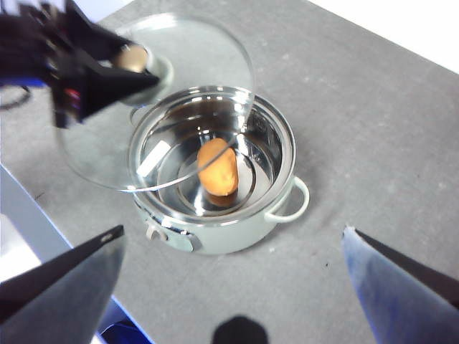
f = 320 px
In image terms, is the potato left of the end effector? Yes or no?
Answer: Yes.
Give the along-axis distance from the fingertip plane to the pot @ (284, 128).
Answer: Approx. 34.4 centimetres.
How far ahead of the fingertips, in the direction they point, is the potato?
Answer: Something like 32.6 centimetres.
what's the side-to-side gap from the fingers to the pot
Answer: 7.2 centimetres right to line up with the pot.
